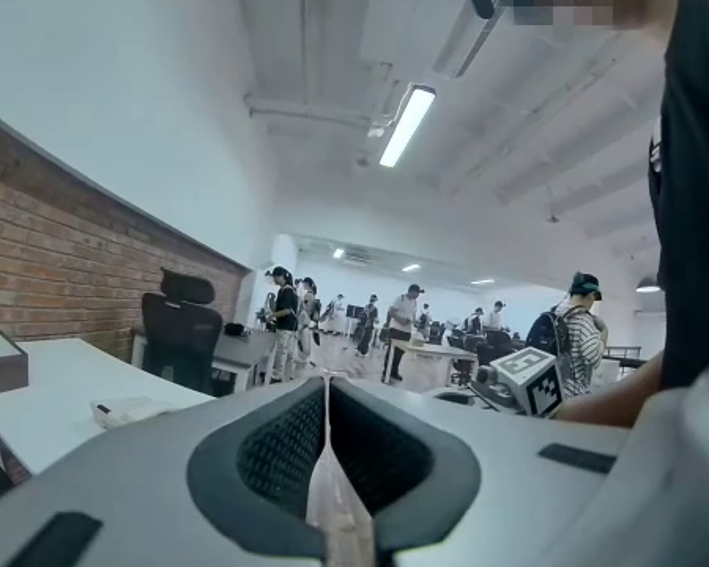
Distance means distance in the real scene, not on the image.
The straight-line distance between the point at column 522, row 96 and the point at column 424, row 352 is 3.58m.
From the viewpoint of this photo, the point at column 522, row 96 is 1.79m away.
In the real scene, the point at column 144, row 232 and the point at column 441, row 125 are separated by 3.17m, point to point.
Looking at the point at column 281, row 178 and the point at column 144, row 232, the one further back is the point at column 281, row 178.
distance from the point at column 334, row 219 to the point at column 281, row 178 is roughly 1.10m
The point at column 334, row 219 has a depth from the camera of 3.57m.
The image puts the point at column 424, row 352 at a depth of 3.71m.
